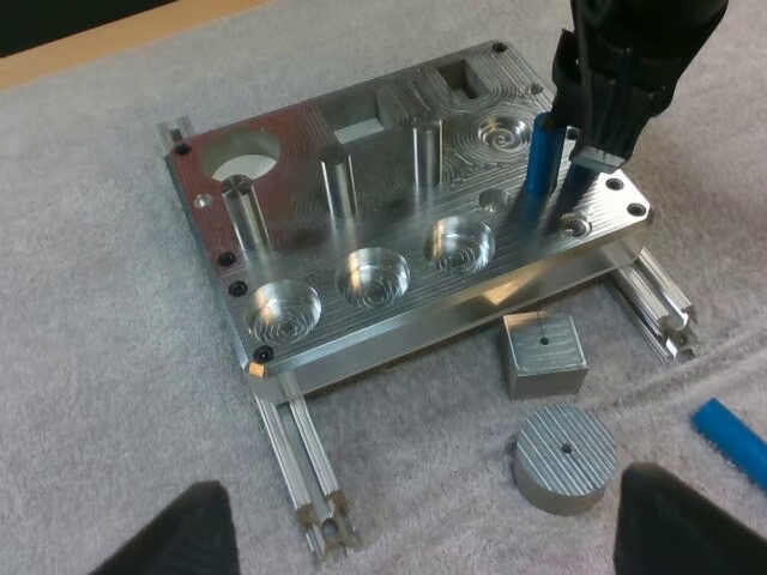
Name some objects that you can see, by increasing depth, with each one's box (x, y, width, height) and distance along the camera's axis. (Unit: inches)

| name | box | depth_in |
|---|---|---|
| aluminum rail | [254, 395, 107, 169] | 14.4 |
| silver metal peg | [222, 175, 48, 75] | 14.8 |
| silver metal peg | [320, 144, 38, 74] | 15.1 |
| metal cube block | [500, 313, 88, 86] | 15.6 |
| silver metal peg | [411, 117, 31, 71] | 15.7 |
| silver metal board | [165, 42, 487, 359] | 16.3 |
| aluminum rail | [608, 249, 92, 113] | 16.6 |

